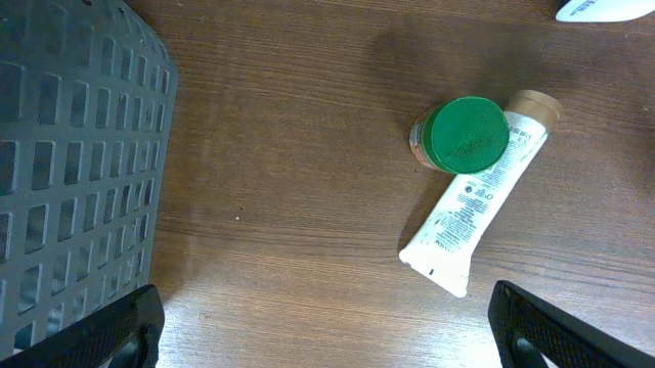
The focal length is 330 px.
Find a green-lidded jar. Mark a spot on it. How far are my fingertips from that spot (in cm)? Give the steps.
Where the fingertips would meet: pixel (326, 302), depth ≈ 9.5 cm
Green-lidded jar: pixel (461, 132), depth ≈ 27.6 cm
Ahead = object depth - fingertip depth = 27.6 - 9.5 = 18.1 cm
Right of the fingertips ≈ 11.1 cm
Down from the fingertips ≈ -7.7 cm
Straight-line distance = √(ahead² + right² + down²) = √(18.1² + 11.1² + (-7.7)²) = 22.6 cm
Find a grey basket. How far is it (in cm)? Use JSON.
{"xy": [89, 73], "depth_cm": 20.3}
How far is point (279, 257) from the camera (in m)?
0.377
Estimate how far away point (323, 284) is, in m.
0.379
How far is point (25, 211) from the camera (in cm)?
17.2
